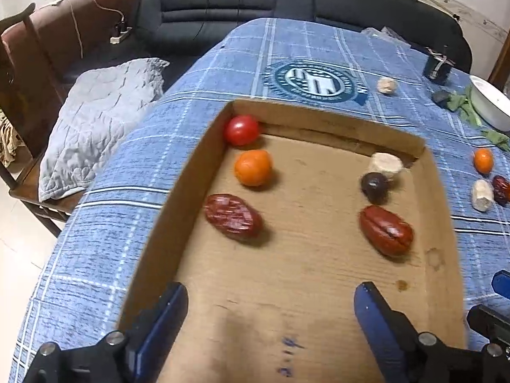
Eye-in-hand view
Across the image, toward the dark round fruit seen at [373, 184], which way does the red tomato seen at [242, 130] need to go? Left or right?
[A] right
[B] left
[A]
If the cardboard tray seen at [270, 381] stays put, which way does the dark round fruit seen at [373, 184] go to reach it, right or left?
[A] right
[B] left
[B]
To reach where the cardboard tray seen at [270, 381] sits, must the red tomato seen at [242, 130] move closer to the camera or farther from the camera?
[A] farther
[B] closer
[B]
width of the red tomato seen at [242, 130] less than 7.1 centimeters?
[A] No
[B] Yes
[B]
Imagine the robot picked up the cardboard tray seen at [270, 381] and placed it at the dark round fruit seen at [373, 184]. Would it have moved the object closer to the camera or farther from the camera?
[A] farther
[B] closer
[A]
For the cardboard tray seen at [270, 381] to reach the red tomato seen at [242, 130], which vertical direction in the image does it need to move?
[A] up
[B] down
[A]
